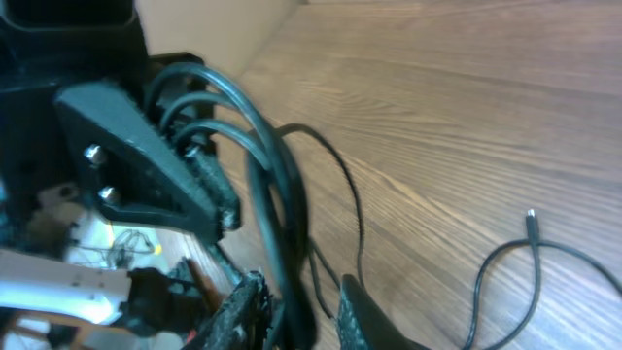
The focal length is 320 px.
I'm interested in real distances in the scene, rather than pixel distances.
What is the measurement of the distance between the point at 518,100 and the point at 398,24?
13.35 inches

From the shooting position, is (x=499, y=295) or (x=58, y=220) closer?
(x=499, y=295)

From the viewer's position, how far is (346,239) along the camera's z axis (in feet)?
1.586

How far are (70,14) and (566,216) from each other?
1.460 feet

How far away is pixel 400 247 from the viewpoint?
1.405 ft

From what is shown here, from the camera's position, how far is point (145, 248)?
2500mm

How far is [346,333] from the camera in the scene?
0.080 meters

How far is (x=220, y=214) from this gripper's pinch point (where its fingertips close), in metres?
0.041

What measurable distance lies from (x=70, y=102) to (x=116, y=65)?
33 millimetres

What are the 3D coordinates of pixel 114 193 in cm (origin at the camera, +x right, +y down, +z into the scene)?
(-8.6, 0.9, 13.9)

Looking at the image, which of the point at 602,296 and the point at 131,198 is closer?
the point at 131,198

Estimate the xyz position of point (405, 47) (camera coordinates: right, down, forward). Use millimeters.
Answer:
(195, -252, 627)

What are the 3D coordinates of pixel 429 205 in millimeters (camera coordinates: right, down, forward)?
(167, 45, 435)

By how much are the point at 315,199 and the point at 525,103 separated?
1.132ft

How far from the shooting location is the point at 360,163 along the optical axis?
543mm

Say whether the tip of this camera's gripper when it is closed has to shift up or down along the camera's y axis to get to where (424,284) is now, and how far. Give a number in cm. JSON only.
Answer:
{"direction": "down", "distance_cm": 10.2}

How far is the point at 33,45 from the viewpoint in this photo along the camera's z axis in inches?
4.74

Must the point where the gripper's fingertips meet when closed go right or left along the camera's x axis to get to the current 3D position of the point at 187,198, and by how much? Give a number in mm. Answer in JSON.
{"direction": "left", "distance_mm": 42}

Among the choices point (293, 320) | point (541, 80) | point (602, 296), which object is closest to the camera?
point (293, 320)

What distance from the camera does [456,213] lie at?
408mm

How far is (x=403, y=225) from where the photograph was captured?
442mm

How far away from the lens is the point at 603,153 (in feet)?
1.143

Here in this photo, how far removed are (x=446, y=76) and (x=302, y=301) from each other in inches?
21.06

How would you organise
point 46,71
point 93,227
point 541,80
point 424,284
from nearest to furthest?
1. point 46,71
2. point 424,284
3. point 541,80
4. point 93,227

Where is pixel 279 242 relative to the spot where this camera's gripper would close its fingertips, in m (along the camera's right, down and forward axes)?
(-0.009, -0.012, 0.008)

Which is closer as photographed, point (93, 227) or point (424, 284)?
point (424, 284)

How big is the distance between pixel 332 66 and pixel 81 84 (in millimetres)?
671
